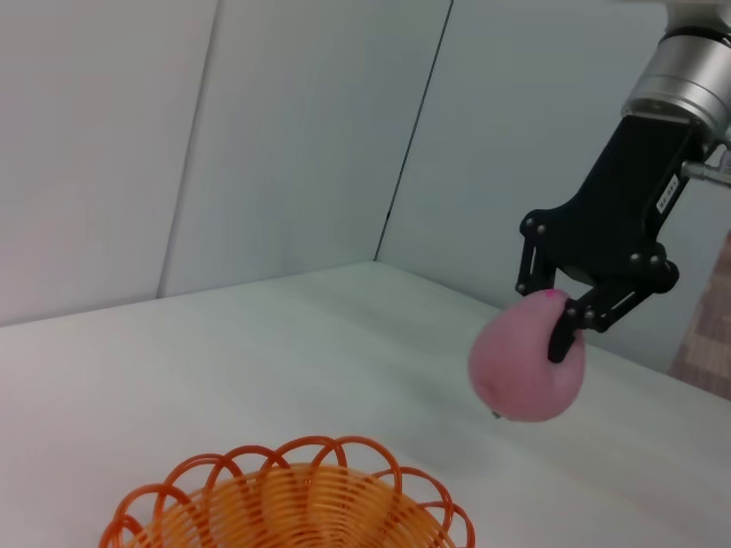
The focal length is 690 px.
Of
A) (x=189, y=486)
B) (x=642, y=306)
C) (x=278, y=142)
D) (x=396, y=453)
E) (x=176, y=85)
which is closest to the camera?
(x=189, y=486)

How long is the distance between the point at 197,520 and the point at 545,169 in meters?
0.65

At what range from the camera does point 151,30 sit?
0.48 metres

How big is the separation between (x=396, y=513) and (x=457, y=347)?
345mm

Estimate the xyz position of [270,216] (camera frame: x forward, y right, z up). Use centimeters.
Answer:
(68.4, -8.6, 6.0)

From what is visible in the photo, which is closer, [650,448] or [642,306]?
[650,448]

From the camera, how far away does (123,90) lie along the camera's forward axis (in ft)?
1.58

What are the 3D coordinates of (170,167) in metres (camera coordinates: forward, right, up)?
(0.546, -0.146, 0.086)

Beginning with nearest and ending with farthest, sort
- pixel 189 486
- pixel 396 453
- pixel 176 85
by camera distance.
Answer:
1. pixel 189 486
2. pixel 396 453
3. pixel 176 85

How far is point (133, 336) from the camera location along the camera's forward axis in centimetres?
50.9

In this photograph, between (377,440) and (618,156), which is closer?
(618,156)

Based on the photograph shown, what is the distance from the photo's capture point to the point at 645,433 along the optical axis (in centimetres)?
59.9

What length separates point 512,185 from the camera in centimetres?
84.6

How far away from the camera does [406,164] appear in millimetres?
902

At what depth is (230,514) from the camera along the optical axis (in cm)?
31.4

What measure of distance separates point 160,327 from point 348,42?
1.127 feet

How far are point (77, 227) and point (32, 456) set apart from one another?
0.19m

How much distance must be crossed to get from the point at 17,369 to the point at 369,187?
0.50 metres

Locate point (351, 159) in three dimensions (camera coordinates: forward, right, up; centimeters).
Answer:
(77.7, -0.7, 13.2)

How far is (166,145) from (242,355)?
171 millimetres

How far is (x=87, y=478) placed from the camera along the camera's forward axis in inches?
13.58

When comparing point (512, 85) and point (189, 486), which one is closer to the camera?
point (189, 486)

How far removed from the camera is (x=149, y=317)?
1.798 ft
